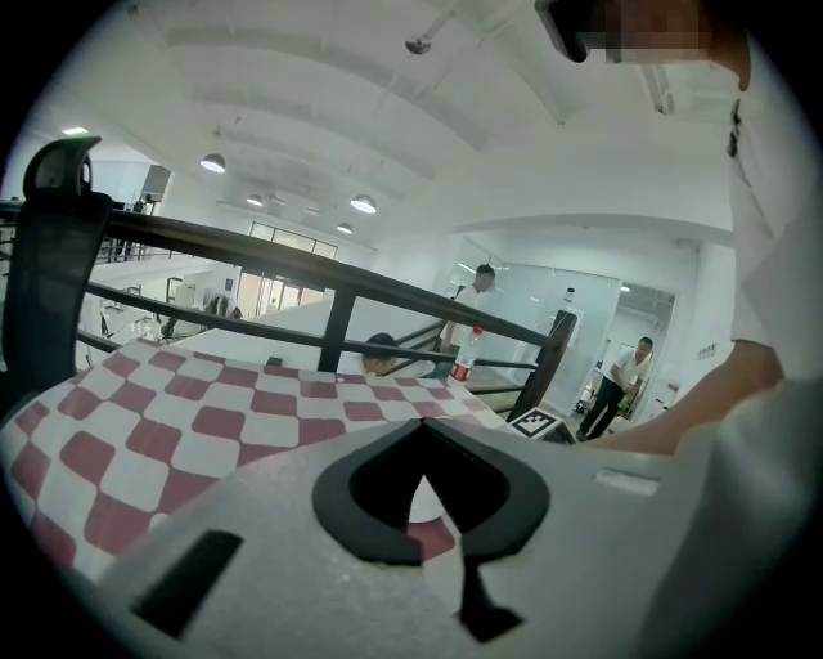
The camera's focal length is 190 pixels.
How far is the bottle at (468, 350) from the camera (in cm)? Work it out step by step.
Actual size ≈ 22.7 cm
Edges: (454, 385), (479, 327)
Apparent size = √((479 − 454)² + (385 − 327)²) = 63 px
Depth = focal length × actual size / apparent size = 190 × 22.7 / 63 = 68.5 cm
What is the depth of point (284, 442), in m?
0.255
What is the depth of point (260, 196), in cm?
412.3
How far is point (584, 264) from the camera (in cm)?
289.2
